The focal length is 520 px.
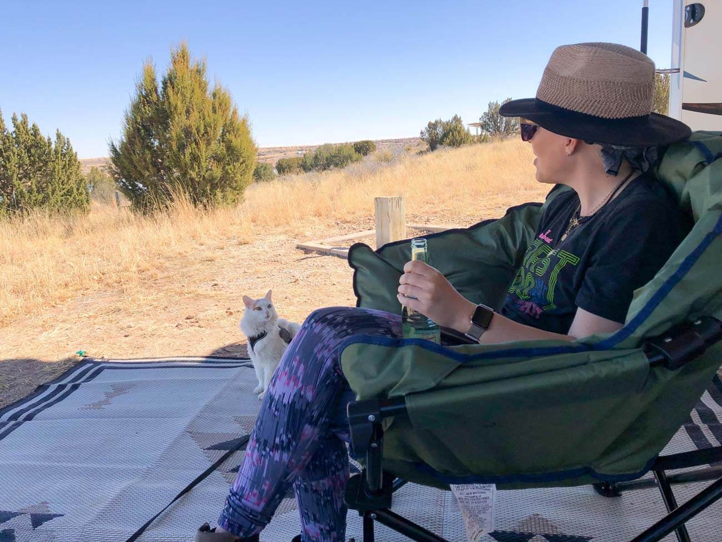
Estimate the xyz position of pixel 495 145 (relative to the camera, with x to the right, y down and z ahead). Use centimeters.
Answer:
(437, -407, 1698)

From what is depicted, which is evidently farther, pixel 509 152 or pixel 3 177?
pixel 509 152

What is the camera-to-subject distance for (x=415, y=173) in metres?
12.6

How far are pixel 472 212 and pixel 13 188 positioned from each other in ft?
29.9

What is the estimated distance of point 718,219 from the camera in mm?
1034

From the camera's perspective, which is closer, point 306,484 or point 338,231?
point 306,484

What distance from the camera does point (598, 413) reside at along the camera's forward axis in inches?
39.4

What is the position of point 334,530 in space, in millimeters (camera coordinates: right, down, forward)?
(-72, 691, 1394)

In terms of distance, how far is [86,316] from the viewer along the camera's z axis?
4.80 metres

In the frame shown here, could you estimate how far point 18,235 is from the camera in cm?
845

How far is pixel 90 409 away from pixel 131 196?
8419 millimetres

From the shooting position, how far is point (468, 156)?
1488 centimetres

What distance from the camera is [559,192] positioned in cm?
190

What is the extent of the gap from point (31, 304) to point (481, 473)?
17.5ft

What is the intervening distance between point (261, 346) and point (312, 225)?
557cm

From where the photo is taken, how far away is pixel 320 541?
1393 mm

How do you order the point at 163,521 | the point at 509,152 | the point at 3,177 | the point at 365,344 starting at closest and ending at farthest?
the point at 365,344 → the point at 163,521 → the point at 3,177 → the point at 509,152

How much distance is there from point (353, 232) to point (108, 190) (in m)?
14.0

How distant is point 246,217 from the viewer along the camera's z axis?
902 centimetres

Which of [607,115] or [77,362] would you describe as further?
[77,362]

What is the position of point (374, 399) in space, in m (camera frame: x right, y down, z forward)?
(0.03, 0.24, 0.97)

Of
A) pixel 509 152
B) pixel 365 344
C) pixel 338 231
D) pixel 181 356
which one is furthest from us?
pixel 509 152

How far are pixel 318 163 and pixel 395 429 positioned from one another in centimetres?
2718
